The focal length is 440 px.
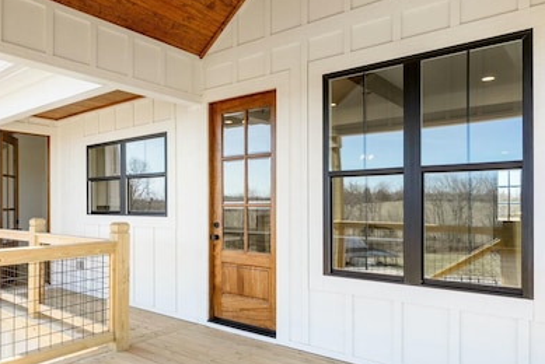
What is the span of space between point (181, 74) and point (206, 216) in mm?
1578

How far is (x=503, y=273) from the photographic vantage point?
332 cm

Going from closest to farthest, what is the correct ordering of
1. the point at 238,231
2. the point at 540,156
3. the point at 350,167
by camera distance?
the point at 540,156 → the point at 350,167 → the point at 238,231

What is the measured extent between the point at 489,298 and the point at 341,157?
1488 millimetres

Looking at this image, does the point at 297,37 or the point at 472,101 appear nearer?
the point at 472,101

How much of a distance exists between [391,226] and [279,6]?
233 centimetres

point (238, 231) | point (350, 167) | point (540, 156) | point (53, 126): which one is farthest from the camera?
point (53, 126)

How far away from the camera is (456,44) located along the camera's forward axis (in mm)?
3419

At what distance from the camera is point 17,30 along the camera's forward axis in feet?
10.0

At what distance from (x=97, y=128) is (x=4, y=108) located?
4.20ft

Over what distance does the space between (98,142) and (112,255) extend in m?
2.80

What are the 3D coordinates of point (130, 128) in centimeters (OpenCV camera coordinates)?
(-193, -74, 571)

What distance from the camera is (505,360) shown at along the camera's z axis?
328 cm

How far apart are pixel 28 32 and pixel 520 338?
4.13 m

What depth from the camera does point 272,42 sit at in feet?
14.2

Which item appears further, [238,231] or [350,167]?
[238,231]

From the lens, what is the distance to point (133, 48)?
4.06m

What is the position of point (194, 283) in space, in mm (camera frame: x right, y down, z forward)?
(-905, 1143, 4948)

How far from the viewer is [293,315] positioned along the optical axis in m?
4.20

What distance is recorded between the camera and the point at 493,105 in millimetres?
3327

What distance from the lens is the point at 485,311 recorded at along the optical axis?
332cm

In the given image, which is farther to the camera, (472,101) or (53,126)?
(53,126)

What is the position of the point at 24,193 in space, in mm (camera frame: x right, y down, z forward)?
(-5071, 252, 8351)
